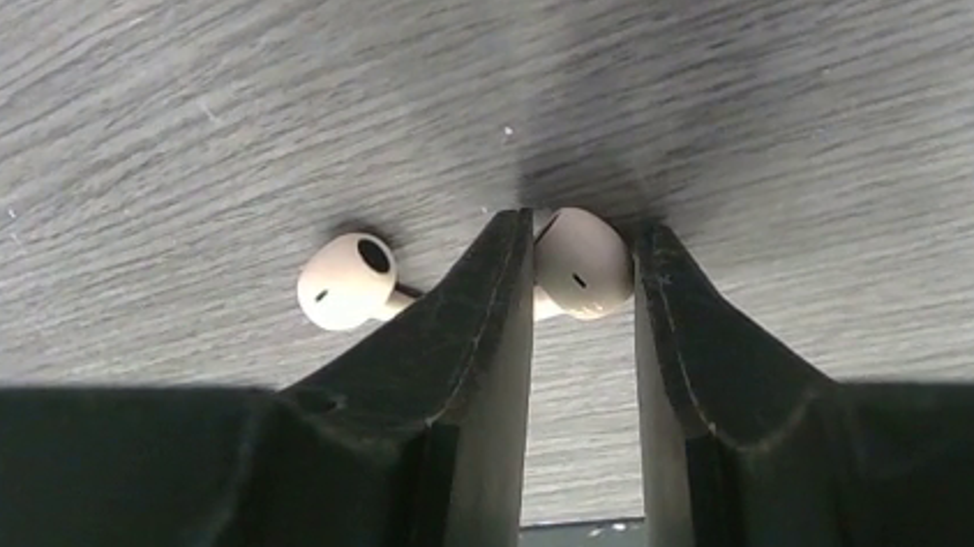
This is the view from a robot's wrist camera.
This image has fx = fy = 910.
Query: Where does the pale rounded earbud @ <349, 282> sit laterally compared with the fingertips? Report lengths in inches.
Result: Roughly 1.6 inches to the left.
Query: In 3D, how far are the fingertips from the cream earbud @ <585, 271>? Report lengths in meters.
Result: The cream earbud @ <585, 271> is 0.005 meters away.
